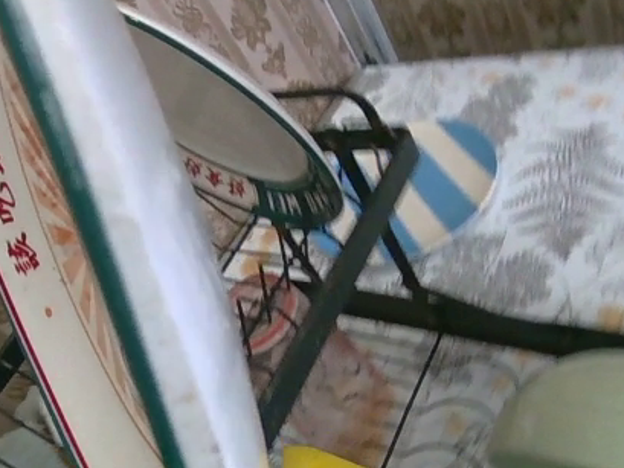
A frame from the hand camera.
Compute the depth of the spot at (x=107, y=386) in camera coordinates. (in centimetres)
18.5 centimetres

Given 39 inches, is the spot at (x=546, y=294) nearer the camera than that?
yes

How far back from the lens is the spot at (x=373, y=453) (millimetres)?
465 millimetres

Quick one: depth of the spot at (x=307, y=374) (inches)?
9.6 inches

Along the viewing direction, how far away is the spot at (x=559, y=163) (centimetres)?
57.6 centimetres

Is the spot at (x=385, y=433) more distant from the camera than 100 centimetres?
no

